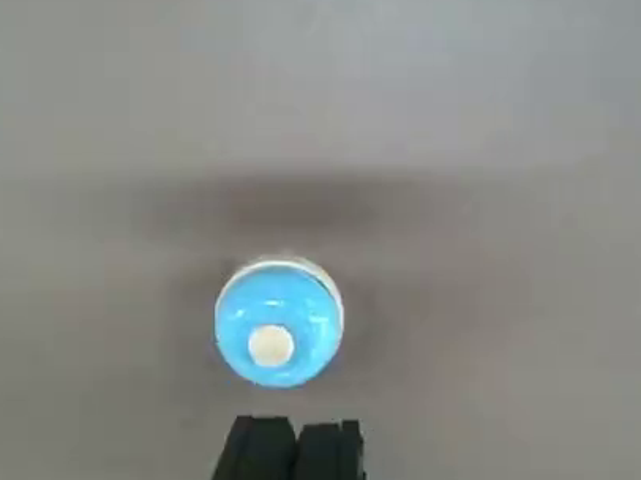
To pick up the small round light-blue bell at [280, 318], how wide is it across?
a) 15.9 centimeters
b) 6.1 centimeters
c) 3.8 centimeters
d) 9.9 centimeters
b)

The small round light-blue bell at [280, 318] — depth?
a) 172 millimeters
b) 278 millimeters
b)

